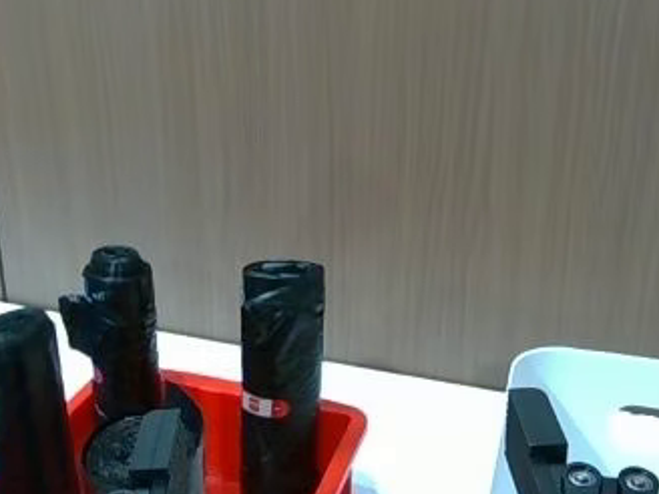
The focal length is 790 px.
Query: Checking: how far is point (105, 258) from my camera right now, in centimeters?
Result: About 45.4 cm.
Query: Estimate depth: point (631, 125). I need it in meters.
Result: Close to 0.522 m.
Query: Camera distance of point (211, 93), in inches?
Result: The camera is 24.0 in from point (211, 93).
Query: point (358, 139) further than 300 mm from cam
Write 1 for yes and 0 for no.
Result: 1
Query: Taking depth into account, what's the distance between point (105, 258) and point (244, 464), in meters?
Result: 0.142 m or so.
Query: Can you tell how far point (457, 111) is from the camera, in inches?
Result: Around 21.9 in.
